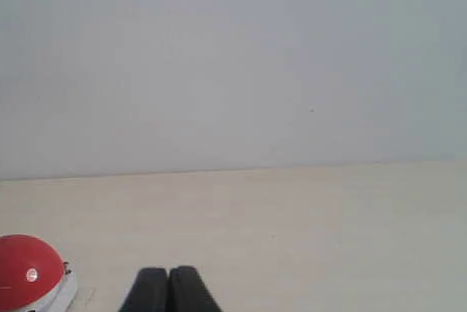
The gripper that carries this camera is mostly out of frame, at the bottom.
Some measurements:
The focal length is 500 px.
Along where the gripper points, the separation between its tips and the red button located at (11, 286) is 24.9 cm.
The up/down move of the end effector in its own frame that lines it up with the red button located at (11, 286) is 16.2 cm down.
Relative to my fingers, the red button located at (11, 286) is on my left.
